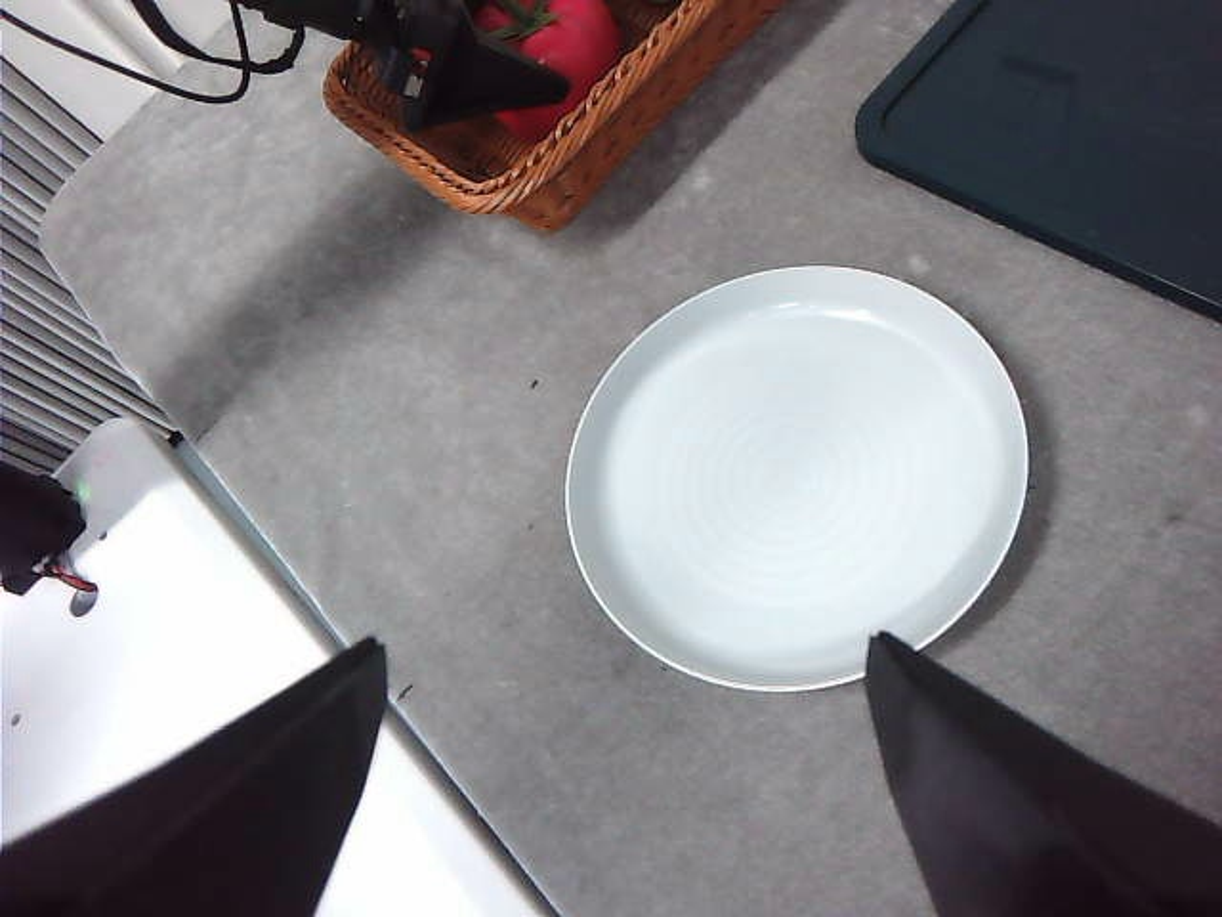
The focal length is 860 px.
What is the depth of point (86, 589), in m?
0.478
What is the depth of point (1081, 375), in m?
0.335
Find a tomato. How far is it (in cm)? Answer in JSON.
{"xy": [569, 37], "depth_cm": 42.5}
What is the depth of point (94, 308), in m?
0.599
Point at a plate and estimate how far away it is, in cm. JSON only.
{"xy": [795, 482], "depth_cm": 35.8}
